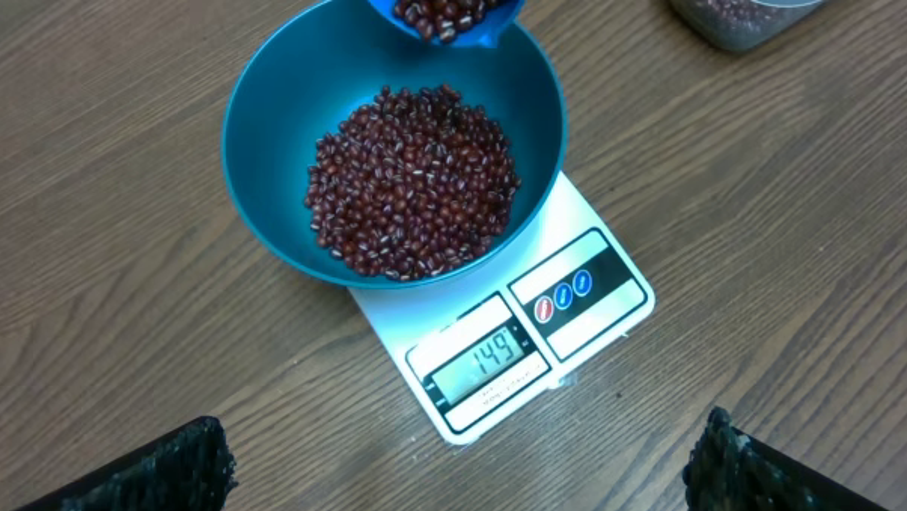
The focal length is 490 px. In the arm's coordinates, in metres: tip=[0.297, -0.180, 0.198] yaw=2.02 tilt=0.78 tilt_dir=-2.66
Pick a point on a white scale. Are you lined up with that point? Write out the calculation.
White scale: pixel (488, 332)
Spot straight below the gripper: (477, 439)
Offset right in the picture ~ 0.007 m
Offset up in the picture ~ 0.061 m
Picture right, in the arm's axes = (cos(yaw), sin(yaw)) = (cos(2.02), sin(2.02)) = (-0.434, 0.901)
Picture up, in the arm's axes = (-sin(yaw), cos(yaw)) = (-0.901, -0.434)
Move = offset right * picture right + offset up * picture up = 0.007 * (-0.434, 0.901) + 0.061 * (-0.901, -0.434) = (-0.058, -0.020) m
Goal = tip + move = (0.297, -0.180) + (-0.058, -0.020) = (0.239, -0.200) m
Distance to move = sqrt((-0.058)**2 + (-0.020)**2) = 0.061 m
Lined up (within 0.02 m)? 0.061 >= 0.02, so no
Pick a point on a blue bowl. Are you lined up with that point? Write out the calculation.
Blue bowl: pixel (338, 53)
Spot straight below the gripper: (477, 439)
Offset right in the picture ~ -0.081 m
Offset up in the picture ~ 0.212 m
Picture right, in the arm's axes = (cos(yaw), sin(yaw)) = (cos(2.02), sin(2.02)) = (-0.434, 0.901)
Picture up, in the arm's axes = (-sin(yaw), cos(yaw)) = (-0.901, -0.434)
Move = offset right * picture right + offset up * picture up = -0.081 * (-0.434, 0.901) + 0.212 * (-0.901, -0.434) = (-0.156, -0.165) m
Goal = tip + move = (0.297, -0.180) + (-0.156, -0.165) = (0.141, -0.345) m
Distance to move = sqrt((-0.156)**2 + (-0.165)**2) = 0.227 m
Lined up (within 0.02 m)? 0.227 >= 0.02, so no
